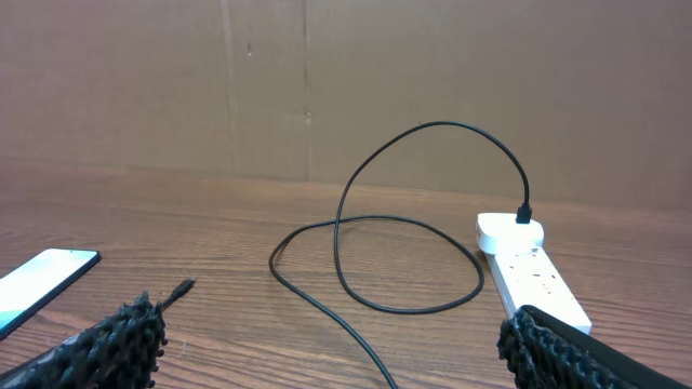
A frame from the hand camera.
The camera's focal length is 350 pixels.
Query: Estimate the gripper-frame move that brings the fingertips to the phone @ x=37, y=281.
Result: Left 33.6 cm / down 17.5 cm / forward 23.1 cm
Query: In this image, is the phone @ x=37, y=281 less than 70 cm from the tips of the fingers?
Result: Yes
